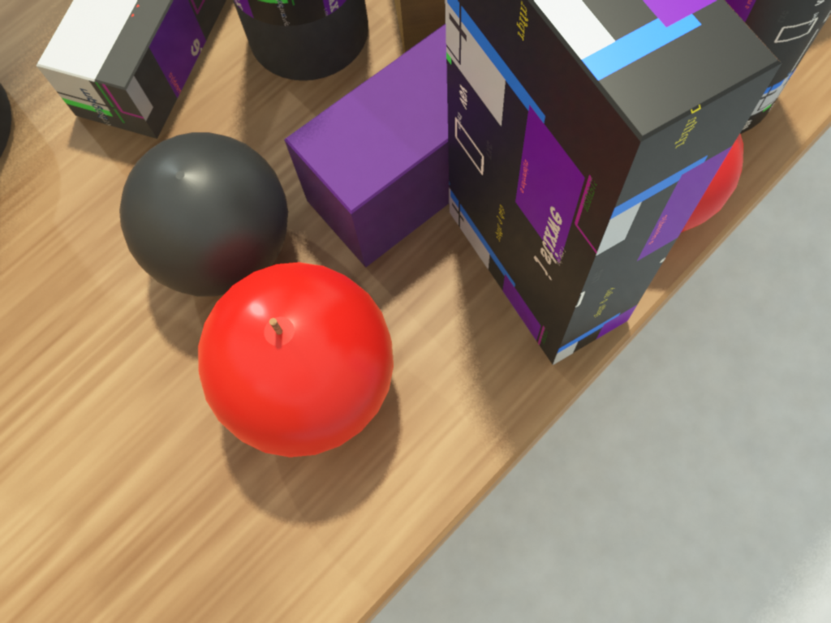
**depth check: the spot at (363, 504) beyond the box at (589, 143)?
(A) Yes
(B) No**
A

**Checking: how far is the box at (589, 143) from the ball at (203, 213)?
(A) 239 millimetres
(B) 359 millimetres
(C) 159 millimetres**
C

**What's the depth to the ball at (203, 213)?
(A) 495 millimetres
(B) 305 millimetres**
B

